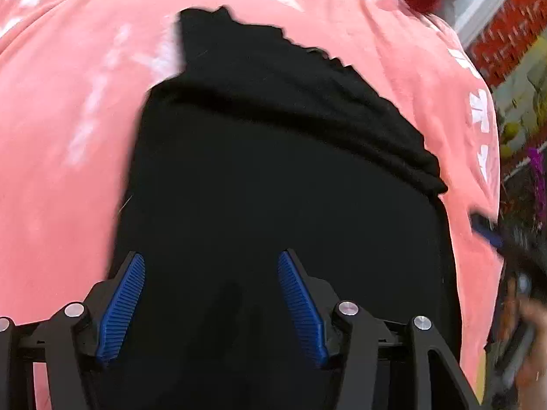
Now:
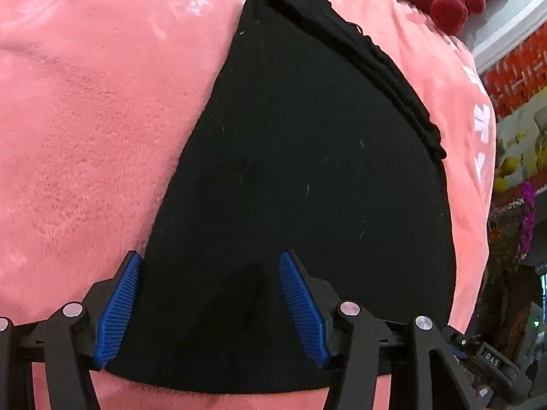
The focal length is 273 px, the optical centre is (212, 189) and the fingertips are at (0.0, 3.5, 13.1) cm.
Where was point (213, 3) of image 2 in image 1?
[103, 125]
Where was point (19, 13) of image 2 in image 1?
out of view
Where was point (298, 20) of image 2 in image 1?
[226, 106]
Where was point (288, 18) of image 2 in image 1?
[210, 111]
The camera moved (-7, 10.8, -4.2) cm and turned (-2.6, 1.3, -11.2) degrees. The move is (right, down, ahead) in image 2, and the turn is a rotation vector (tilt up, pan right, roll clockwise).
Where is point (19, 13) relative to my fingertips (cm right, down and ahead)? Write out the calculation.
Same point in image 1: out of view, so can't triangulate
Estimated depth ≈ 14.2 cm
Right of the camera ≈ -15.5 cm
Down from the camera ≈ -14.1 cm
From the fingertips = (right, down, depth) − fingertips = (-15.5, -14.1, 14.2) − (0.0, 3.5, 13.1) = (-15.5, -17.6, 1.1) cm
Would the fingertips close on that exact spot? no
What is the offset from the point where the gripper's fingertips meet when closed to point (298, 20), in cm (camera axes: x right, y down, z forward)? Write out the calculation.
Same point in image 1: (226, 106)
Lens distortion: too large to triangulate
Estimated depth ≈ 24.1 cm
Right of the camera ≈ 9.2 cm
Down from the camera ≈ -18.2 cm
From the fingertips = (right, down, depth) − fingertips = (9.2, -18.2, 24.1) − (0.0, 3.5, 13.1) = (9.2, -21.7, 11.0) cm
Would the fingertips close on that exact spot? no
